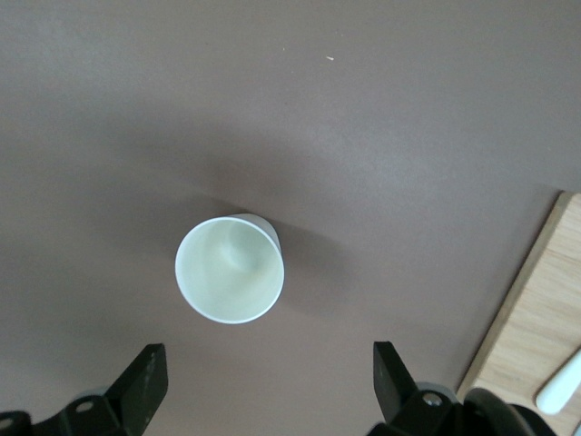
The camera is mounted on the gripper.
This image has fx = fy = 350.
Suppose the image is mirrored across its vertical midline. Is the wooden cutting board near (x=533, y=335) then left or right of centre?
a: right b: left
b: left
Would nudging the camera rightward bring the wooden cutting board near (x=533, y=335) closer to the middle of the view?
a: no b: yes
b: yes
